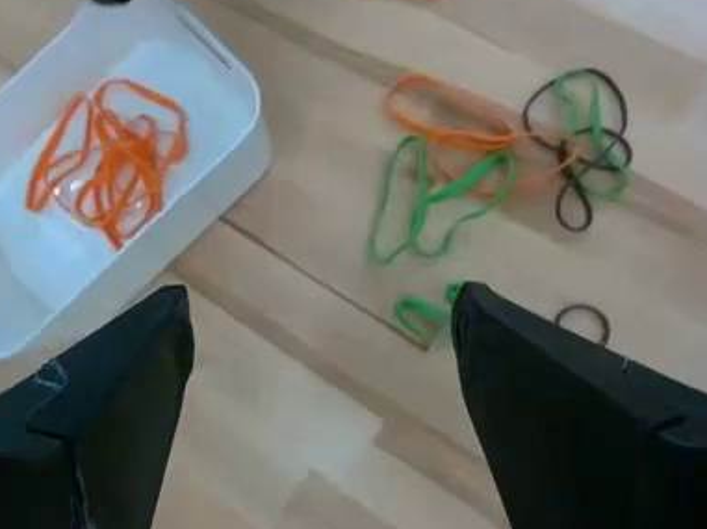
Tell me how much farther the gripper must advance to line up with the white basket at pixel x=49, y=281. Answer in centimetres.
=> Only counting the approach direction, the white basket at pixel x=49, y=281 is forward of the fingertip plane by 24.4 cm.
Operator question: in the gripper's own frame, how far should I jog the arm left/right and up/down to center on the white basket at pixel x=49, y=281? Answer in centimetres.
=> To center the white basket at pixel x=49, y=281 on the tool axis, the gripper moves 15.3 cm to the left and 11.5 cm down.
